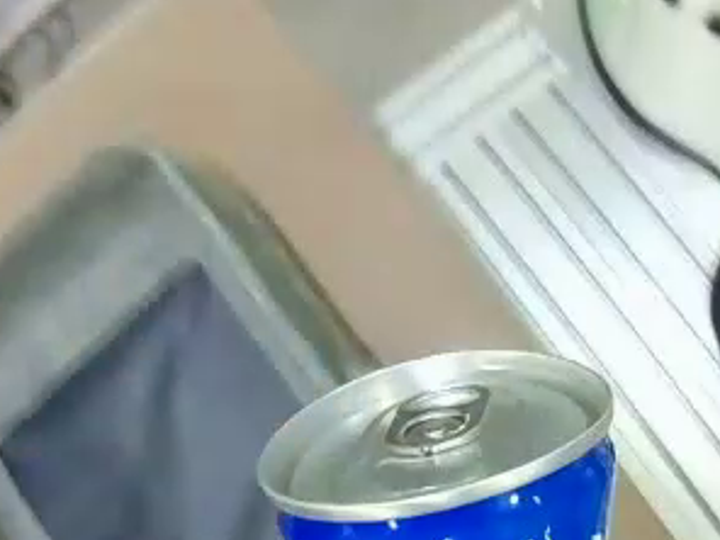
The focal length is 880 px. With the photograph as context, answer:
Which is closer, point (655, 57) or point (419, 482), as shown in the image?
point (419, 482)

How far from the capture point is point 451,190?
58.8cm

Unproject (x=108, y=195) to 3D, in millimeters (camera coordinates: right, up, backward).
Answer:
(-126, 39, -430)

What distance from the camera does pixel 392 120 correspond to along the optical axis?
0.610 meters

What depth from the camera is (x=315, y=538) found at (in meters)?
0.115

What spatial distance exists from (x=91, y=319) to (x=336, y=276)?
13.7 cm

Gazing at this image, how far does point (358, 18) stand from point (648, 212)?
3.161 feet

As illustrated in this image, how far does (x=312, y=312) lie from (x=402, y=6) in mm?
1097

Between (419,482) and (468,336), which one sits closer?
(419,482)

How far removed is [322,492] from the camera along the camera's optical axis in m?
0.119

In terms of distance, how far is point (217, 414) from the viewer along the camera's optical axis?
1.441ft

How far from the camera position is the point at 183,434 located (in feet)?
1.450

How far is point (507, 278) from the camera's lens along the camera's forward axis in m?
0.563

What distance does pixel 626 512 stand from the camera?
0.387 meters

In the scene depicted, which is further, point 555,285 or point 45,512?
point 555,285

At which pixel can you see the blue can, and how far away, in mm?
[436,526], 109 mm

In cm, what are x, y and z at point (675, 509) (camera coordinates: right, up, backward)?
(19.4, -14.5, -50.5)

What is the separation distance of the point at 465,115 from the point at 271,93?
0.165 metres
